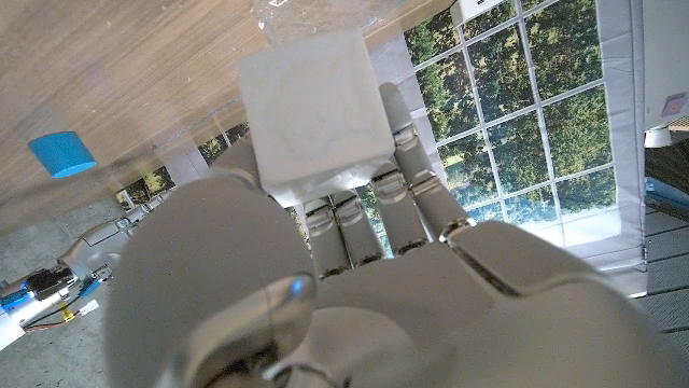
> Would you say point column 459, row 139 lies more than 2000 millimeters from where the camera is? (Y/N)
N.
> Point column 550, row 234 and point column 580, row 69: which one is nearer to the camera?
Point column 580, row 69.
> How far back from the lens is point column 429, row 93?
Around 650 millimeters.
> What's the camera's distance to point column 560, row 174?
Around 646 millimeters.
